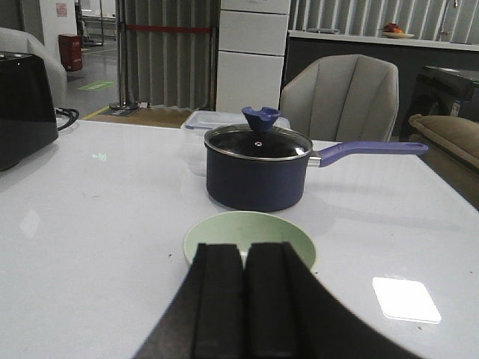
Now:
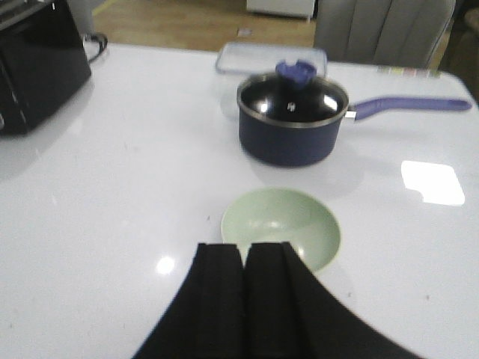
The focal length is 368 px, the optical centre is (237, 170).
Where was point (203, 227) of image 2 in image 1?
[164, 263]
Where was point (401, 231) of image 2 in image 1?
[380, 266]
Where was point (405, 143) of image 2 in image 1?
[371, 195]
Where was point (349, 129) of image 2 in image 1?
[316, 183]
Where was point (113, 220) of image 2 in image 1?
[60, 258]
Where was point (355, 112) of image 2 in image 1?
[319, 158]
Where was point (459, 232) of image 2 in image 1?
[439, 267]
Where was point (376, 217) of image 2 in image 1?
[352, 253]
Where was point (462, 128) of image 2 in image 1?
[423, 184]
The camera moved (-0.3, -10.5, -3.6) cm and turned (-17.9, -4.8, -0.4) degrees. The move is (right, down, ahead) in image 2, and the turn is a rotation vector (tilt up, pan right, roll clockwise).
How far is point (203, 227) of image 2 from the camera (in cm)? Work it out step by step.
In image 1: (164, 263)
Lens distortion: small
With the camera's turn undone = (164, 263) rotated by (17.9, 4.8, 0.4) degrees = (197, 145)
Disparity in y = 145 - 227 = -82 px
Pixels from centre = 145 - 170 = -25 px
Depth = (focal length × move down - pixels from centre × move ahead) / disparity = (368 × (-10.5) - (-25) × (-3.6)) / (-82) = (-3864 - 90) / (-82) = -3954 / (-82) = 48.2 cm
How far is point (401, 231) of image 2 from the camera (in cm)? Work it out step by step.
In image 1: (380, 266)
Lens distortion: small
With the camera's turn undone = (380, 266) rotated by (17.9, 4.8, 0.4) degrees = (411, 151)
Disparity in y = 151 - 231 = -80 px
Pixels from centre = 151 - 170 = -19 px
Depth = (focal length × move down - pixels from centre × move ahead) / disparity = (368 × (-10.5) - (-19) × (-3.6)) / (-80) = (-3864 - 68.4) / (-80) = -3932.4 / (-80) = 49.2 cm
